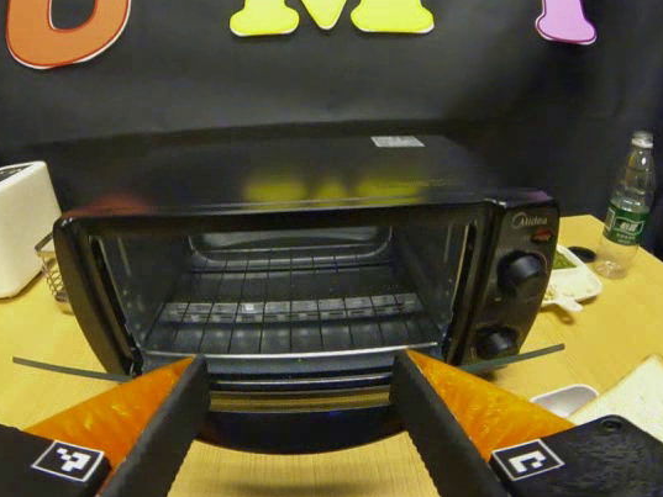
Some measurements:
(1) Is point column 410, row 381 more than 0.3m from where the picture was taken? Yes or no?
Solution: No.
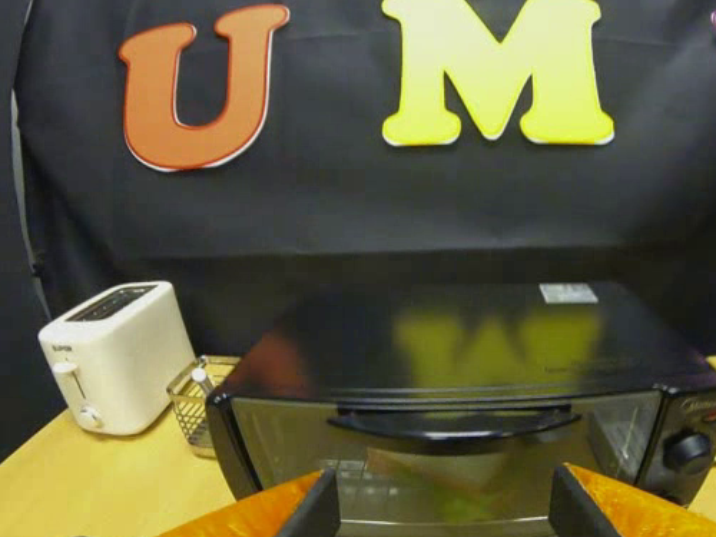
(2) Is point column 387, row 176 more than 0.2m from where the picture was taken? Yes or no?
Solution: Yes.
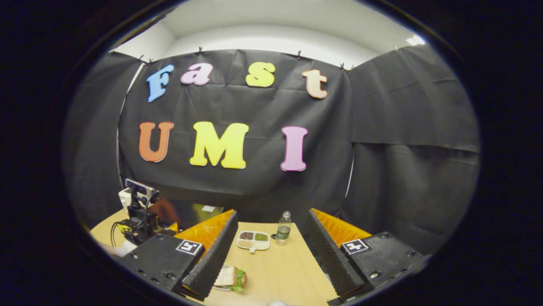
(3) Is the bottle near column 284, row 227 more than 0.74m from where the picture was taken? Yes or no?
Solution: No.
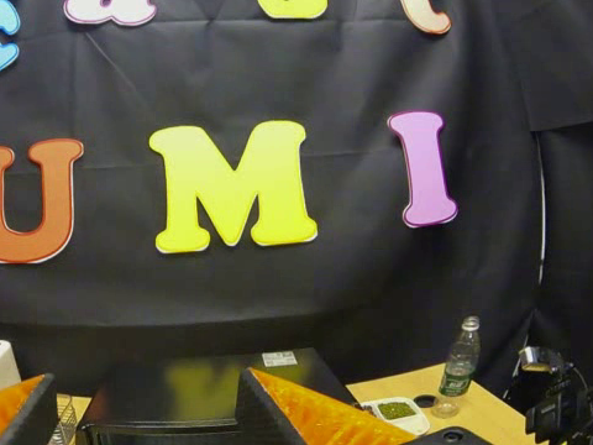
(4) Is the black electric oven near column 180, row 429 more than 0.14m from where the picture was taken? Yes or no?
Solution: Yes.
